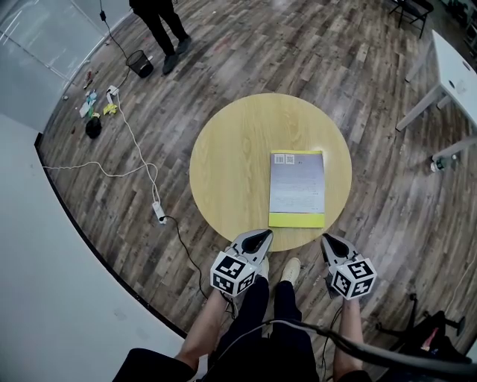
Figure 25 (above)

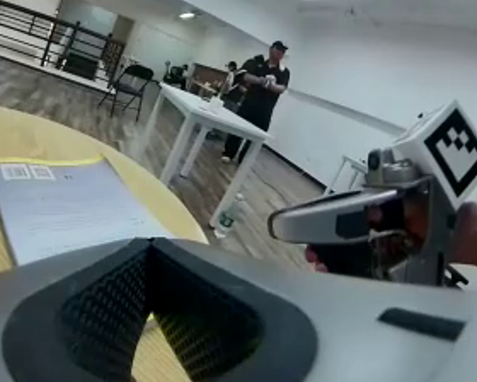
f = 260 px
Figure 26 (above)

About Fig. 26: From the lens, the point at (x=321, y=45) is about 4.95 metres away.
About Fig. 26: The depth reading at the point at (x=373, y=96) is 4.29 metres.
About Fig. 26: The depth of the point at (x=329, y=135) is 4.95 metres.
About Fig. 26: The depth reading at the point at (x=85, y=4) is 3.45 metres.
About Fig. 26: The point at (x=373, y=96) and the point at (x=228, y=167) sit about 2.91 metres from each other.
